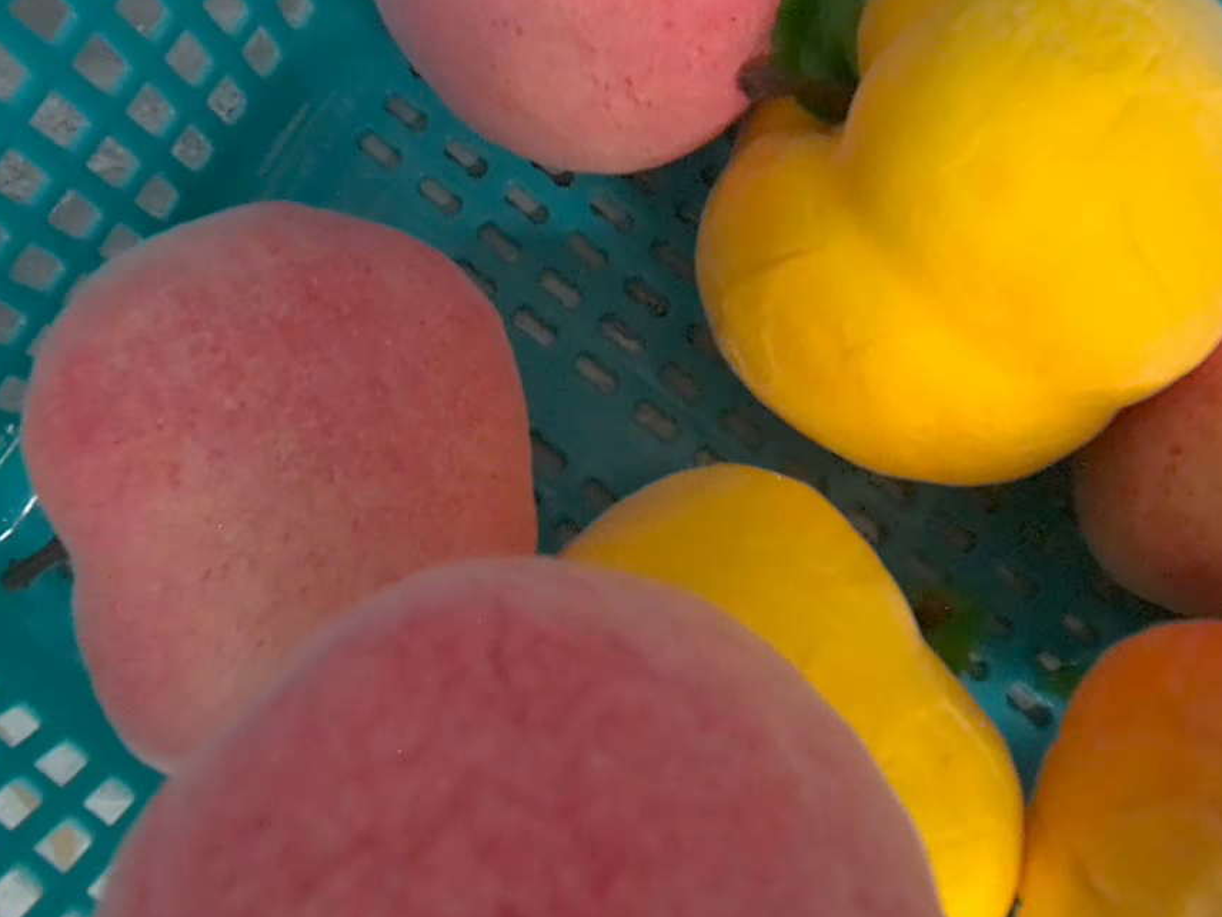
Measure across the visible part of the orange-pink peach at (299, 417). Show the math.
Physical span ≈ 6.4 cm
Edge pixels: (71, 554), (488, 305)
Apparent span = √((488 − 71)² + (554 − 305)²) = 486 px
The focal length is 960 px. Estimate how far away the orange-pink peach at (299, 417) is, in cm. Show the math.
Depth = focal length × physical span ÷ apparent span = 960 × 6.4 ÷ 486 = 12.6 cm
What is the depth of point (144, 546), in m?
0.118
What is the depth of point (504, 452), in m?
0.136
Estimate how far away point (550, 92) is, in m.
0.144
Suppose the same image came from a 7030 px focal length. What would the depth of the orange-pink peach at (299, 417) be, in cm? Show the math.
Depth = focal length × physical span ÷ apparent span = 7030 × 6.4 ÷ 486 = 92.6 cm
